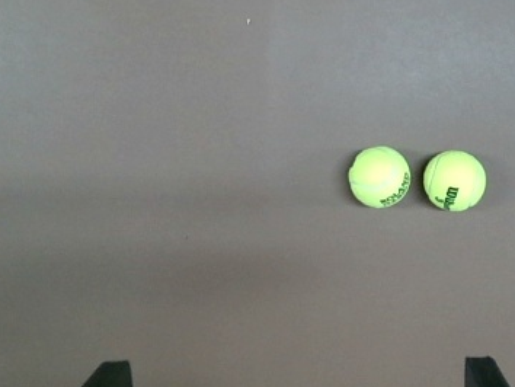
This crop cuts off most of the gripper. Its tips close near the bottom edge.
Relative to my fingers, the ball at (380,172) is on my right.
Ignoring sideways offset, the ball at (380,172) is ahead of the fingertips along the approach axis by 43.0 centimeters.
